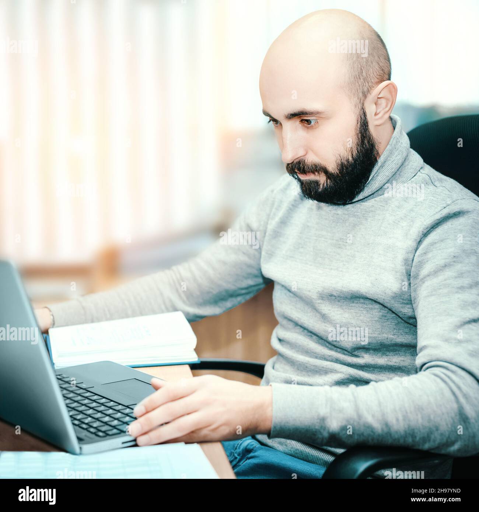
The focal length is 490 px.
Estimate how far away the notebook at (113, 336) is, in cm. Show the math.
Edges: (48, 347), (196, 337)
Real size ≈ 28.0 cm
Size in the image = √((196 − 48)² + (347 − 337)²) = 148 px
Depth = focal length × real size / size in the image = 490 × 28.0 / 148 = 92.7 cm
